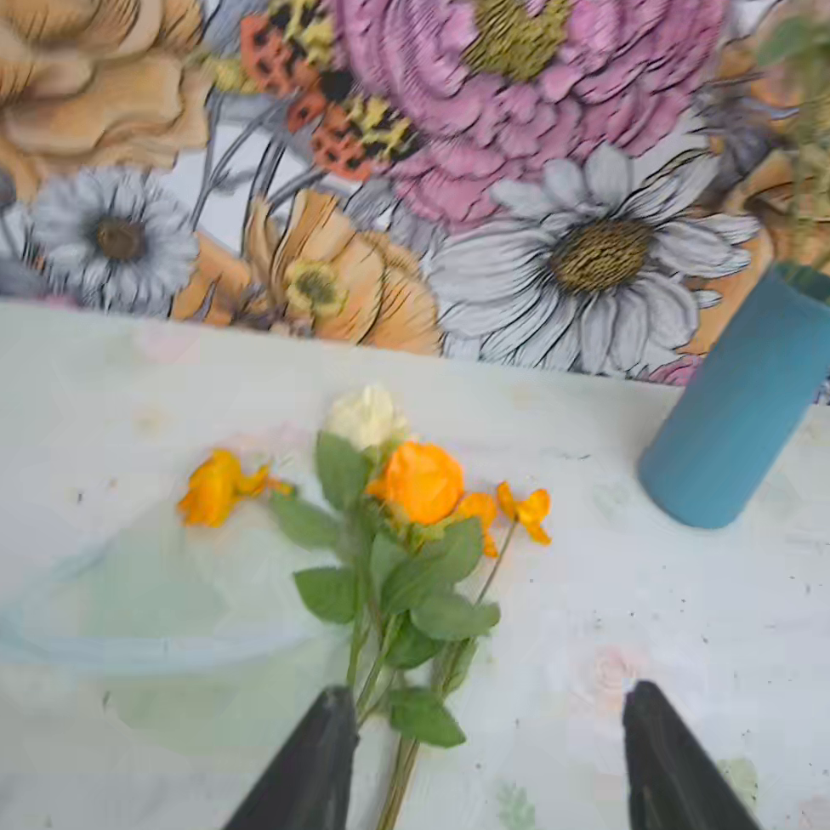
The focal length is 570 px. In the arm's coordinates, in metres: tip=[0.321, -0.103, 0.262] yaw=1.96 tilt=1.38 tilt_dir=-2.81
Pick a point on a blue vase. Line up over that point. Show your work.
Blue vase: pixel (747, 396)
Where the gripper would land: below the image
Offset right in the image ≈ 0.242 m
Offset up in the image ≈ 0.304 m
Image right, in the arm's axes = (cos(yaw), sin(yaw)) = (cos(1.96), sin(1.96)) = (-0.379, 0.925)
Image up, in the arm's axes = (-sin(yaw), cos(yaw)) = (-0.925, -0.379)
Move = offset right × image right + offset up × image up = 0.242 × (-0.379, 0.925) + 0.304 × (-0.925, -0.379) = (-0.373, 0.109) m
Target = tip + move = (0.321, -0.103) + (-0.373, 0.109) = (-0.052, 0.006) m
Distance to move = √((-0.373)² + 0.109²) = 0.389 m
Already lined up (within 0.02 m)? 0.389 ≥ 0.02, so no
